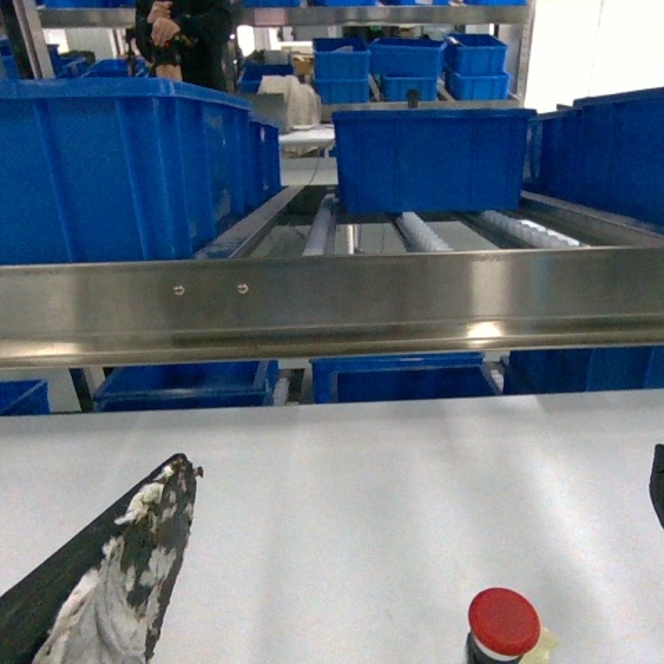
The red button at (504, 624) is located 23.7 cm from the end effector's fingertips.
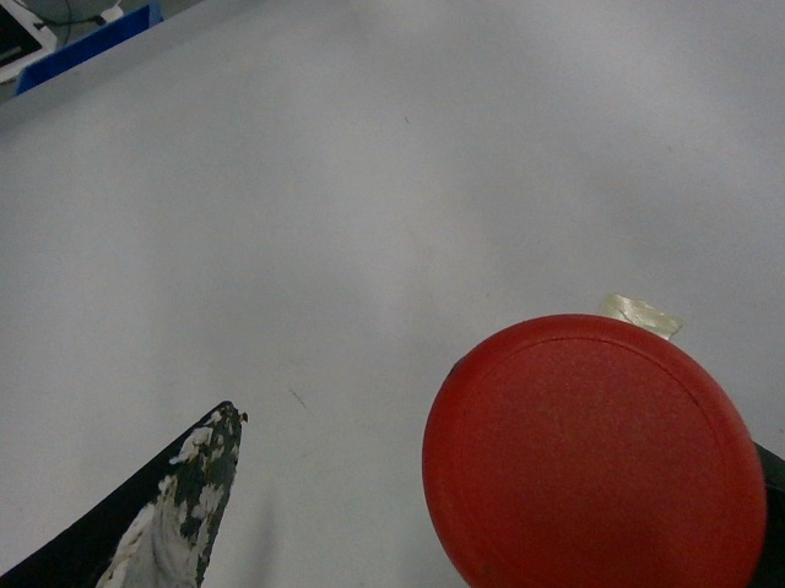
The red cap at (595, 455) is located 4.0 cm from the end effector's fingertips.
